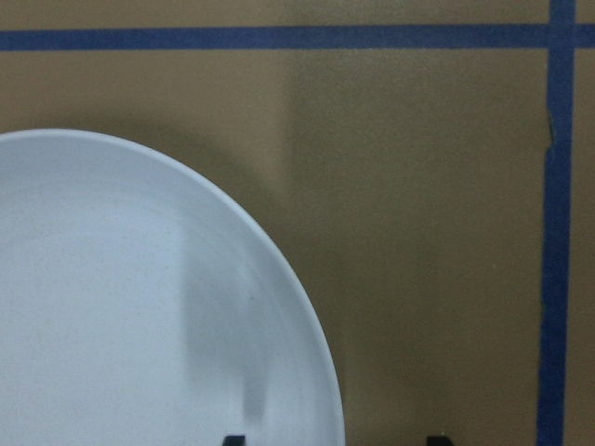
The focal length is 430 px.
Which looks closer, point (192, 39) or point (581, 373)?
point (581, 373)

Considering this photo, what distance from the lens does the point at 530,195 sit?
6.72 inches

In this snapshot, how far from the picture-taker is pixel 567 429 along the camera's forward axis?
0.17 meters

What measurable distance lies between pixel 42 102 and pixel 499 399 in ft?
0.77

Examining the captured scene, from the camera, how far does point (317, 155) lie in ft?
0.60

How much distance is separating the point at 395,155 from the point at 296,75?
55mm

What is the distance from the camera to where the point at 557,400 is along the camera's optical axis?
166 millimetres

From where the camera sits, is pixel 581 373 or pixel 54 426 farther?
pixel 54 426

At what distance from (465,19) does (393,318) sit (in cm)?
12.6

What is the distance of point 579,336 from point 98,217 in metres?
0.20

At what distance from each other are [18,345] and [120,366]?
0.05 m

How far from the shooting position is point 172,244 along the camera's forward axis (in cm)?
18.0

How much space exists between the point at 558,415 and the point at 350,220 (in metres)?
0.11

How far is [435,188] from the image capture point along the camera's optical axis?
17.5 centimetres

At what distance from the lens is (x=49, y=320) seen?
7.44 inches

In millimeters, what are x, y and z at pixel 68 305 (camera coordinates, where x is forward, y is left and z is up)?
(188, 101, -37)

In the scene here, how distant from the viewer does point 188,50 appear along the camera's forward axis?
191 mm

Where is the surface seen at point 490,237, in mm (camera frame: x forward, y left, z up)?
(172, -77, -6)

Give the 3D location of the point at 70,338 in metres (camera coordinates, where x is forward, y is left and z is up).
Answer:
(0.188, 0.100, -0.051)

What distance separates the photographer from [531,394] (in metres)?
0.17
